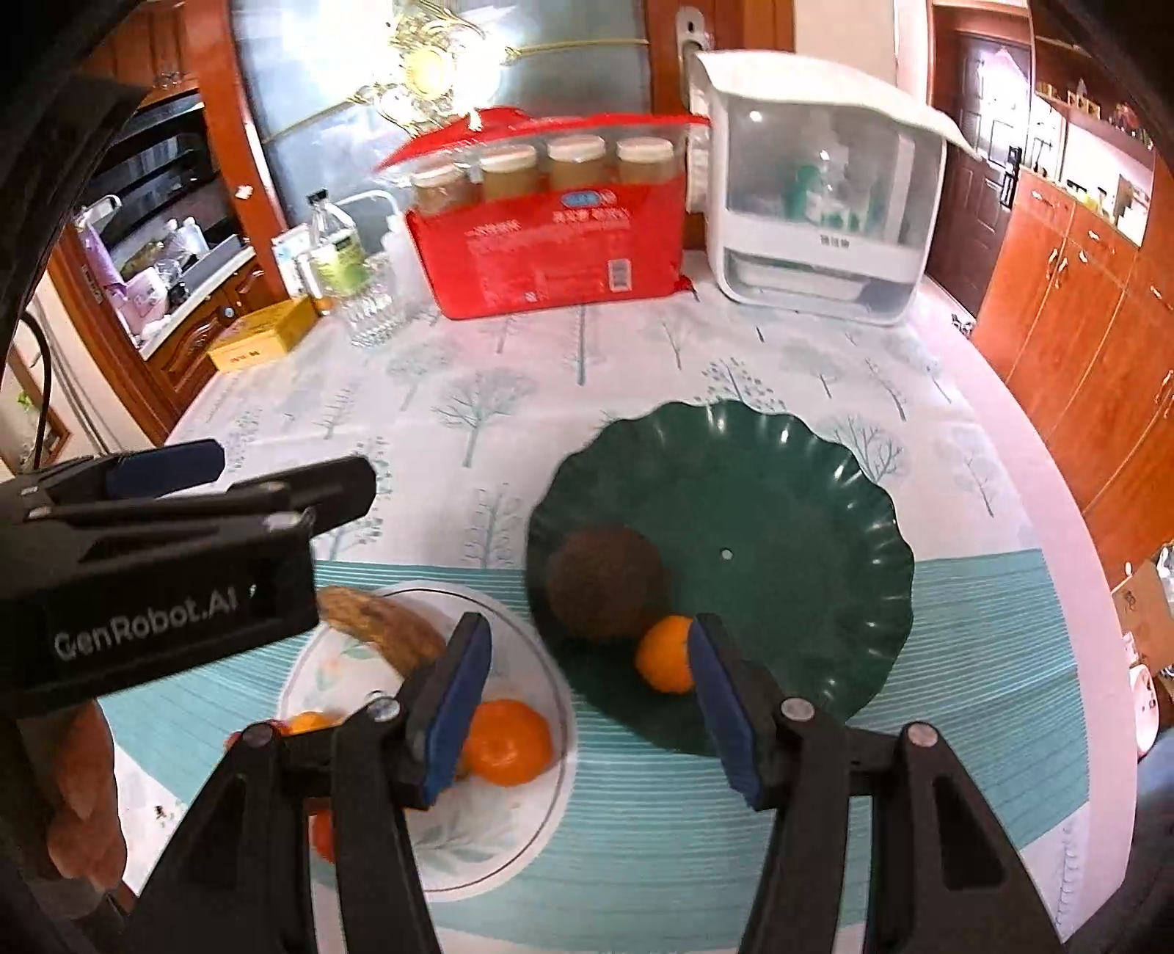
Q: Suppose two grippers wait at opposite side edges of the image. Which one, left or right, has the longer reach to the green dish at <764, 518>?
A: left
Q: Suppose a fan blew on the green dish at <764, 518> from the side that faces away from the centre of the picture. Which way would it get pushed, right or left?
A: left
